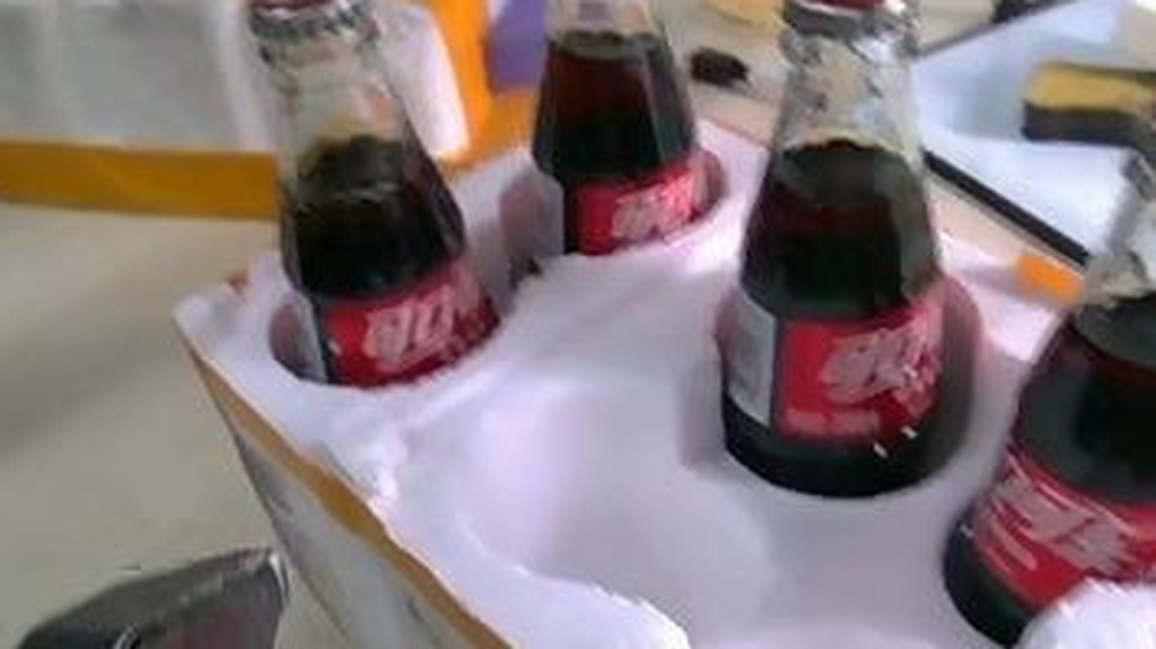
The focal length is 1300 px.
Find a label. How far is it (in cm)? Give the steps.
Pixel: (810, 378)
Opposite edges: (725, 366), (941, 363)
Size in the image = √((941 − 725)² + (366 − 363)²) = 216 px
Physical size ≈ 4.8 cm
Distance from the camera = focal length × physical size / size in the image = 1300 × 4.8 / 216 = 28.9 cm
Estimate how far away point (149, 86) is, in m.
0.516
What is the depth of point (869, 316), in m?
0.276
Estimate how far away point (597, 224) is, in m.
0.337
